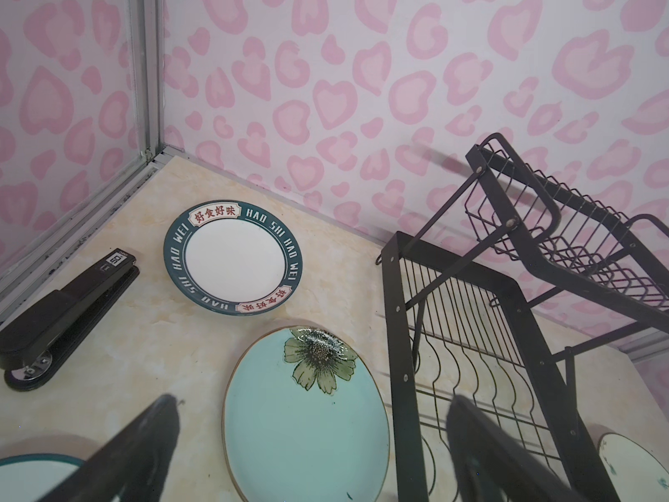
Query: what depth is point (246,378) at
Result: 31.7 centimetres
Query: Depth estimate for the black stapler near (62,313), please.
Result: 23.9 centimetres
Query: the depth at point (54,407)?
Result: 24.0 centimetres
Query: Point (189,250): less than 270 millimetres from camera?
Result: Nope
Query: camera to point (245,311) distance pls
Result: 35.7 centimetres
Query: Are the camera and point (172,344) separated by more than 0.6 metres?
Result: Nope
